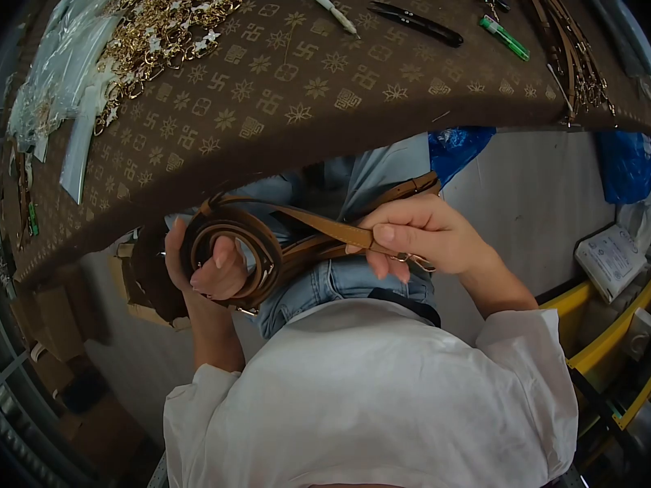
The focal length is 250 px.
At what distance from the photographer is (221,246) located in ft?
0.58

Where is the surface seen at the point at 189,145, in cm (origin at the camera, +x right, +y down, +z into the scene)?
(-14.1, -10.2, 21.7)

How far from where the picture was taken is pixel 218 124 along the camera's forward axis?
21.1cm

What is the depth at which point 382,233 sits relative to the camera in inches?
7.12

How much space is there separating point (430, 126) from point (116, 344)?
5.994ft

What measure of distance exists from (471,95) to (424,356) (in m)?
0.26

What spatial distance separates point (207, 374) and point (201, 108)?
0.30 meters

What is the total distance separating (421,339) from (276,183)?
1.878 ft

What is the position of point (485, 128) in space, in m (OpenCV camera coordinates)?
(0.556, -0.403, 0.669)

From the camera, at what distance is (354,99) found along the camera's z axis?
0.663ft

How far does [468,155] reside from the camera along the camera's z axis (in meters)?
0.74

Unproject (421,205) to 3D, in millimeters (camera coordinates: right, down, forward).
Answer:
(74, -30, 181)

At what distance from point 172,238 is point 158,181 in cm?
11.3

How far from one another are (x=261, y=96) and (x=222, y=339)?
274 mm

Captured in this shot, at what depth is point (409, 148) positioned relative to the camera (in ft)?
1.24

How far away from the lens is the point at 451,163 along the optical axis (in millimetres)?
782

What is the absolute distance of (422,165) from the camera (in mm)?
394

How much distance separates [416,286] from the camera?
0.37 meters
